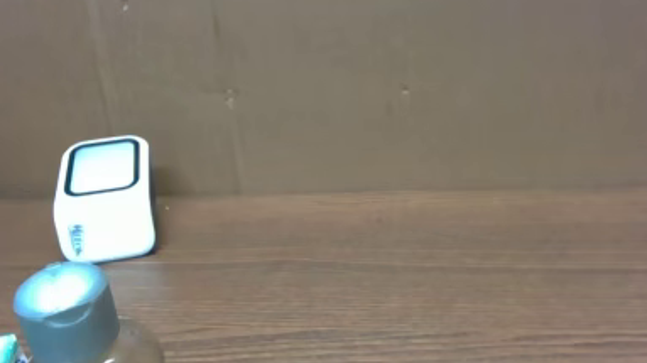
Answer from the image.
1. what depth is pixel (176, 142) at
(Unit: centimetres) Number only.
64.4
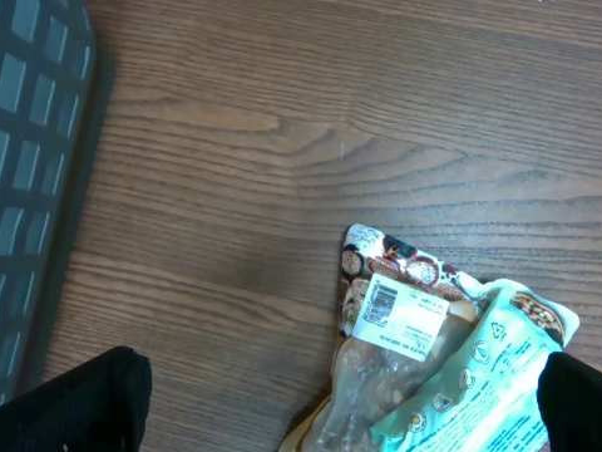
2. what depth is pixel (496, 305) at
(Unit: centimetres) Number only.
23.1
